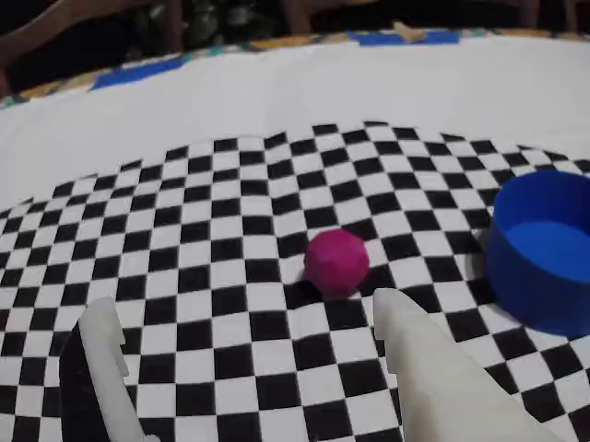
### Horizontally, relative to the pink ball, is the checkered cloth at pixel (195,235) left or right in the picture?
left

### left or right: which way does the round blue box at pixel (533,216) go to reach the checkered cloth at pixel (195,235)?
left

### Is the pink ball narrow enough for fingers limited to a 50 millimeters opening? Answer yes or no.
yes

